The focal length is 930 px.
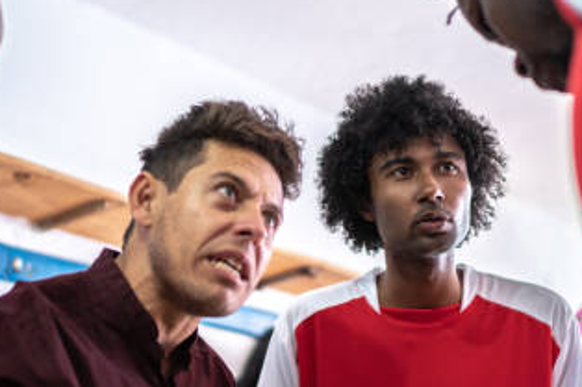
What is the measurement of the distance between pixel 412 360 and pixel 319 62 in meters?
2.01

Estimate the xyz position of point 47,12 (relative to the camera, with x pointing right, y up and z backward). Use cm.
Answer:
(-78, 58, -306)

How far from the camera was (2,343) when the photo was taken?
1.17 meters

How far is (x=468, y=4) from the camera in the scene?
92 centimetres

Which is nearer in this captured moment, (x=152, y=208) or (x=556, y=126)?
(x=152, y=208)

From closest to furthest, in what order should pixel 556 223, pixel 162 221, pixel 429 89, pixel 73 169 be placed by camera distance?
pixel 162 221, pixel 429 89, pixel 73 169, pixel 556 223

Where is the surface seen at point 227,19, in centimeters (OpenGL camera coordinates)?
(-22, 60, -329)

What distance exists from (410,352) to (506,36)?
981 mm

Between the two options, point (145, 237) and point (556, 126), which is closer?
point (145, 237)

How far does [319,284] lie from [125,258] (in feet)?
6.39

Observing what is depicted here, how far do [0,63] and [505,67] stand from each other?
183 centimetres

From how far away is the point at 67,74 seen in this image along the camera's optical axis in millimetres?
3036

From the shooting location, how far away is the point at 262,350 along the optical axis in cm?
316

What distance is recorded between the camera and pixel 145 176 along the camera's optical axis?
1592mm

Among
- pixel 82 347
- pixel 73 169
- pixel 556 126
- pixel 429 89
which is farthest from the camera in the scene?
pixel 556 126

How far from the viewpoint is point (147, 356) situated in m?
1.36

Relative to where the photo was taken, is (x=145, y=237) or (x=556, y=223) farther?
(x=556, y=223)

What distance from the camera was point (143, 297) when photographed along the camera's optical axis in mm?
1433

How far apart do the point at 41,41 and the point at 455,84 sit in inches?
63.1

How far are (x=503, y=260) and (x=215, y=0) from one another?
2.04 meters

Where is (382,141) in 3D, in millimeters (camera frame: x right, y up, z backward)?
(203, 114, -2068)

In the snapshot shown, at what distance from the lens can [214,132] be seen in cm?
160

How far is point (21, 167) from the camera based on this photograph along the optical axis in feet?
8.14
